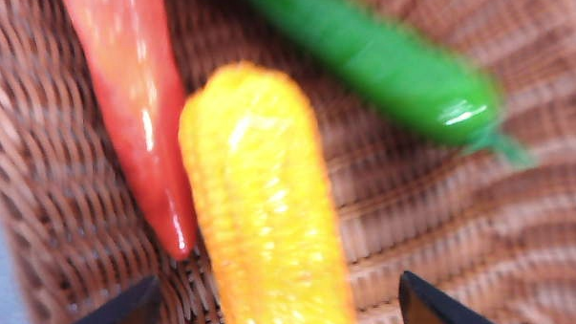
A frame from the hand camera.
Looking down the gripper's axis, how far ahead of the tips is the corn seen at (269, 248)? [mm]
17 mm.

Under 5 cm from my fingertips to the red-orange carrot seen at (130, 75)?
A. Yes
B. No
B

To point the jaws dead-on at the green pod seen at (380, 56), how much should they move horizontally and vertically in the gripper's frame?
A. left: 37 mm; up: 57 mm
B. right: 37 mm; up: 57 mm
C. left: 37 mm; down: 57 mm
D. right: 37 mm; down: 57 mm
B

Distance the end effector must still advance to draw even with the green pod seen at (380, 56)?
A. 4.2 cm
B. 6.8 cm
B

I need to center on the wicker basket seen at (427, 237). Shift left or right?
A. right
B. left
A

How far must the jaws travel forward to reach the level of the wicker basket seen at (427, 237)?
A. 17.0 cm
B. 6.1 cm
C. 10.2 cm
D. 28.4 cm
B

